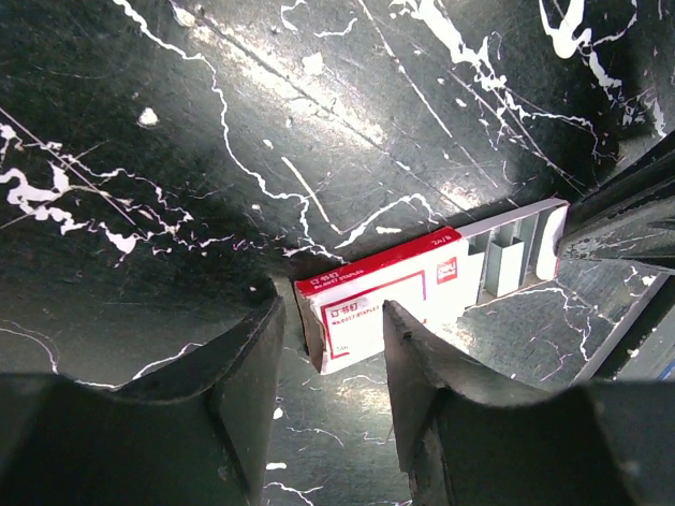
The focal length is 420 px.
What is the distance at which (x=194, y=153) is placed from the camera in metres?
0.120

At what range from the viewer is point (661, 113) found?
0.195m

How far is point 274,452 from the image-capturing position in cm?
18.7

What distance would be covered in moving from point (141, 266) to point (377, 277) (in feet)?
0.259

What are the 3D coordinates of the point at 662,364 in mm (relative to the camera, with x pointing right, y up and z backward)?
(249, -86, -317)

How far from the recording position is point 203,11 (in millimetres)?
106

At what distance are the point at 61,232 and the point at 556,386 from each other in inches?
11.09

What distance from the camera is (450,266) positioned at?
16.5 cm

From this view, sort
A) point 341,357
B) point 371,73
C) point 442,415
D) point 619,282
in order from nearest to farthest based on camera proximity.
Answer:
point 442,415 → point 371,73 → point 341,357 → point 619,282

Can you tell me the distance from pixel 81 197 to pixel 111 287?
0.029 meters

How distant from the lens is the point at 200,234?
0.131 m

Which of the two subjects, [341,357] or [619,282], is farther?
[619,282]

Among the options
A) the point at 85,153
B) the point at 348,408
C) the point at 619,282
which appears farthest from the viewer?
the point at 619,282

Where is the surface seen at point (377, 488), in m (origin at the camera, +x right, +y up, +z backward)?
(0.023, -0.133, -0.235)

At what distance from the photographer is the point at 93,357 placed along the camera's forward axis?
13.4 cm

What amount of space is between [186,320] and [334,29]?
0.339 feet

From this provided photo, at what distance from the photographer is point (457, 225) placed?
6.80 inches

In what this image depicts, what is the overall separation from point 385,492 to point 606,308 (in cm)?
17.2

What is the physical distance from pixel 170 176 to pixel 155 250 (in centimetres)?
2.4

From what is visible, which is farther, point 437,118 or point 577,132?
point 577,132

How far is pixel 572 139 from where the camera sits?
178 millimetres

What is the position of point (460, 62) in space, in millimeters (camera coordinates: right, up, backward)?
(42, 65, -142)

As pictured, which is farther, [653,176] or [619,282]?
[619,282]
